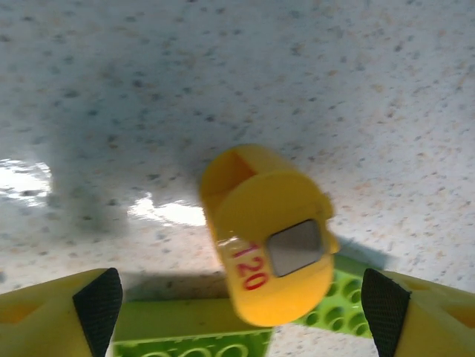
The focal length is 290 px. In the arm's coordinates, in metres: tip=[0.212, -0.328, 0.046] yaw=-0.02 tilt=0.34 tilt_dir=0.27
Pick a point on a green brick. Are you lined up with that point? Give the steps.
Green brick: pixel (187, 327)
Spot straight below the gripper: (239, 280)
Offset right in the picture ≈ -0.017 m
Offset up in the picture ≈ -0.029 m
Picture right, in the arm's axes = (cos(yaw), sin(yaw)) = (cos(-0.02), sin(-0.02)) = (1.000, -0.020)
Picture up, in the arm's axes = (-sin(yaw), cos(yaw)) = (0.020, 1.000)
Move = offset right × picture right + offset up × picture up = -0.017 × (1.000, -0.020) + (-0.029) × (0.020, 1.000) = (-0.018, -0.029) m
Target = tip + move = (0.212, -0.328) + (-0.018, -0.029) = (0.194, -0.357) m
Length of the move = √((-0.018)² + (-0.029)²) = 0.034 m
Lined up (within 0.02 m)? 0.034 ≥ 0.02, so no
